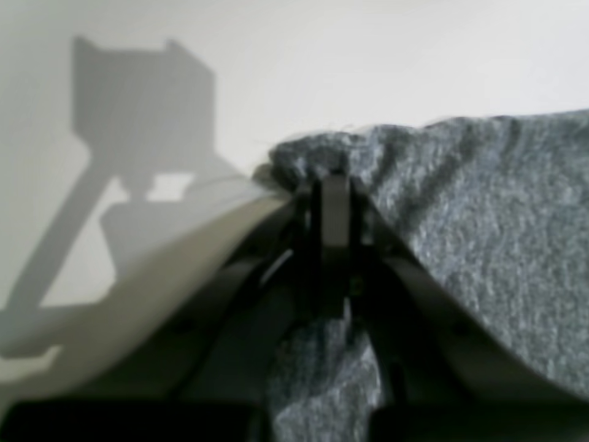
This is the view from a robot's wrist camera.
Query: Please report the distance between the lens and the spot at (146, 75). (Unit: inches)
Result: About 5.0 inches
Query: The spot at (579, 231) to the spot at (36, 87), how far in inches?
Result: About 8.7 inches
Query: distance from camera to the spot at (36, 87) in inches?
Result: About 4.9 inches
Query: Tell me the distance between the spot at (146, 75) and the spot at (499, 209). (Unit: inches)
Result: About 5.8 inches
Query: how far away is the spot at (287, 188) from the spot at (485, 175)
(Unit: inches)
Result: About 3.2 inches
